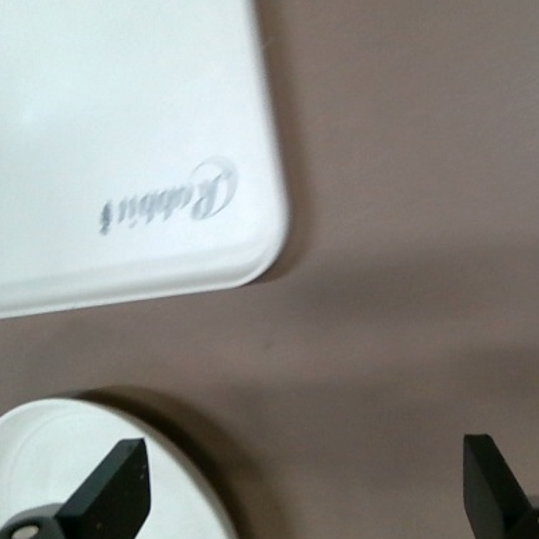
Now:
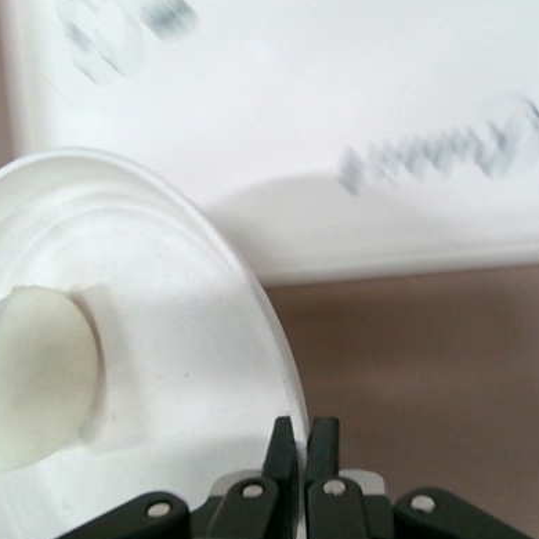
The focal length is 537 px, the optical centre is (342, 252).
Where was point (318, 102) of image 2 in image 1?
[74, 156]
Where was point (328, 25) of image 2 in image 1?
[76, 90]
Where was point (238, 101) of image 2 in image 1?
[15, 153]
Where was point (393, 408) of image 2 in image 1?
[149, 409]
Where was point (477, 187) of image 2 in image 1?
[190, 228]
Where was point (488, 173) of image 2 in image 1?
[197, 217]
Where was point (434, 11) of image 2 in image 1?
[152, 81]
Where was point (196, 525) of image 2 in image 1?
on the gripper
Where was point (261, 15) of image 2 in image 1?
[26, 79]
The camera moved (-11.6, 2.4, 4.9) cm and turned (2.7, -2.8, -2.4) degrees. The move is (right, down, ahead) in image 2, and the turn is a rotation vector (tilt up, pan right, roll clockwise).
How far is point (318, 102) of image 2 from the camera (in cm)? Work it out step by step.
Same point in image 1: (74, 156)
Lens distortion: small
With the camera's turn undone = (74, 156) rotated by (-2.7, 2.8, 2.4) degrees = (111, 174)
Shift in x = 111 - 318 = -207 px
Pixels from centre = 111 - 342 = -231 px
Depth = (focal length * move right - pixels from centre * move ahead) / shift = (537 * (-11.6) - (-231) * 4.9) / (-207) = (-6229.2 - (-1131.9)) / (-207) = -5097.3 / (-207) = 24.6 cm
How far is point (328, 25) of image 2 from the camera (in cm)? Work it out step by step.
Same point in image 1: (76, 90)
Lens distortion: small
With the camera's turn undone = (76, 90) rotated by (-2.7, 2.8, 2.4) degrees = (117, 110)
Shift in x = 117 - 328 = -211 px
Pixels from centre = 117 - 342 = -225 px
Depth = (focal length * move right - pixels from centre * move ahead) / shift = (537 * (-11.6) - (-225) * 4.9) / (-211) = (-6229.2 - (-1102.5)) / (-211) = -5126.7 / (-211) = 24.3 cm
